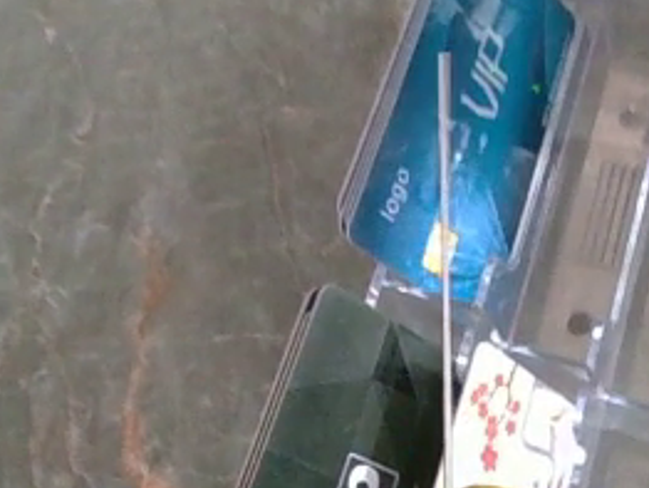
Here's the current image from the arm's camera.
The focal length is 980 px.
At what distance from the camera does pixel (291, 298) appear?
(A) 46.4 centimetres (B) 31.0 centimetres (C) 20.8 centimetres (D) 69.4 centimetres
B
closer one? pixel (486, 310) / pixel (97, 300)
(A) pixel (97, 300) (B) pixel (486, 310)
B
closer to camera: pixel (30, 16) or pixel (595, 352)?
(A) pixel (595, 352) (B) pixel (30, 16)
A
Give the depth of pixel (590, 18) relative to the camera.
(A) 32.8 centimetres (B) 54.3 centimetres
A
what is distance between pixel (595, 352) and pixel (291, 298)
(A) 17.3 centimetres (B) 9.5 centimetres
B
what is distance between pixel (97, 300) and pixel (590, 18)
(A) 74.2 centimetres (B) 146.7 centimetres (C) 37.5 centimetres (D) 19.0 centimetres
D
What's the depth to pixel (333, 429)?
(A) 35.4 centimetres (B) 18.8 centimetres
B
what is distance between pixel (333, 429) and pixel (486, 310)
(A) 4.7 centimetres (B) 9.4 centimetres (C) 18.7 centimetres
A
